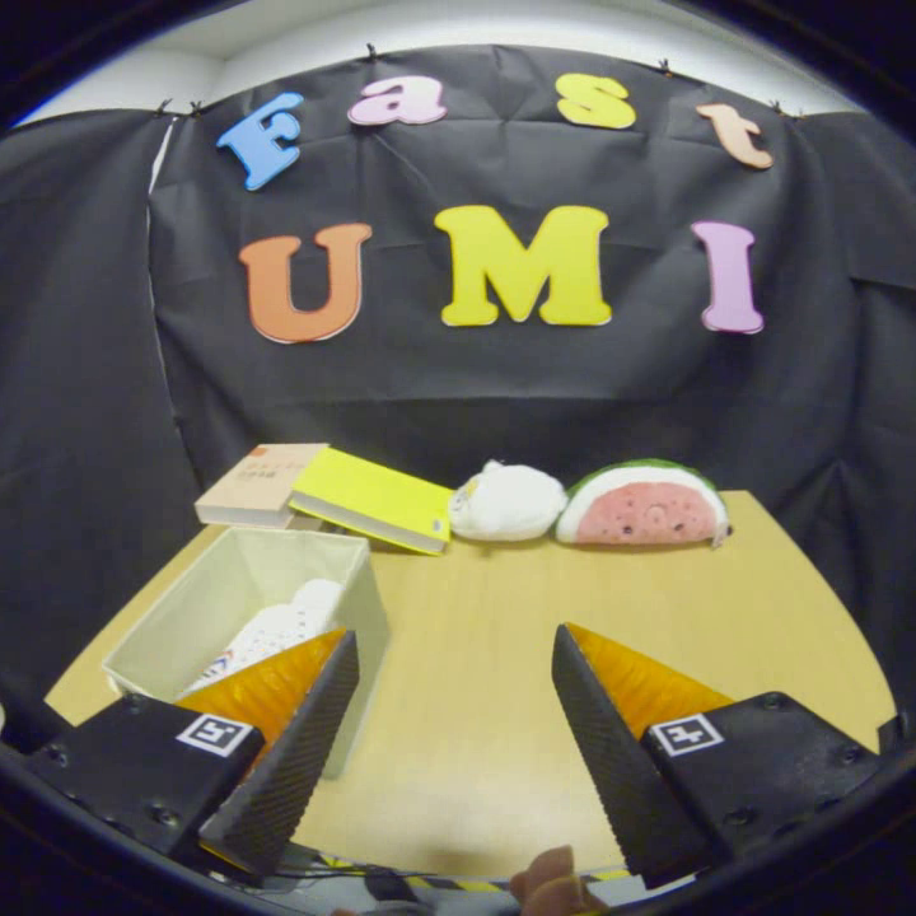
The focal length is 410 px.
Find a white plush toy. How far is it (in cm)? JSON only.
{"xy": [506, 500], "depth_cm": 58.1}
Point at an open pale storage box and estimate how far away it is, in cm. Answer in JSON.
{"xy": [210, 608], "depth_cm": 37.1}
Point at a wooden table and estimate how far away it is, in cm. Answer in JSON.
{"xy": [638, 597], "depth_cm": 47.2}
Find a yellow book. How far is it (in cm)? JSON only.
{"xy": [374, 500], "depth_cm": 59.2}
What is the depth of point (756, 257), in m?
0.543
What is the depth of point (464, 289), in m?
0.665
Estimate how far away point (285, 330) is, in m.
0.721
